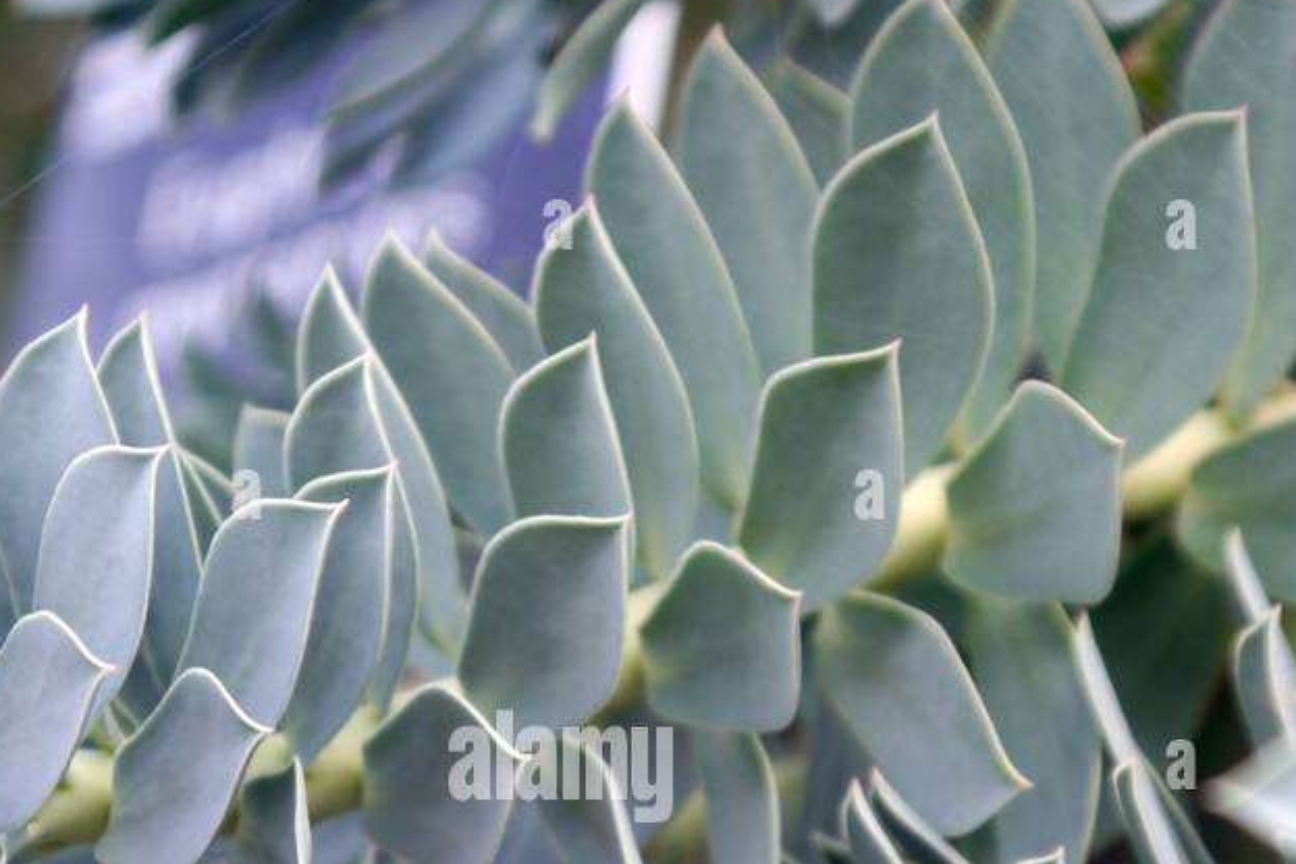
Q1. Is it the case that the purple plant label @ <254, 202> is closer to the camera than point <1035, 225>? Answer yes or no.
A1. No

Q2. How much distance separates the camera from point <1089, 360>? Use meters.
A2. 0.364 meters

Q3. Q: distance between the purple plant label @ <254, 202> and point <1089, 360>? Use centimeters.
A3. 25.6 centimeters

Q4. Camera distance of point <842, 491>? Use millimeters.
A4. 343 millimeters

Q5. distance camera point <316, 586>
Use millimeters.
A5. 322 millimeters

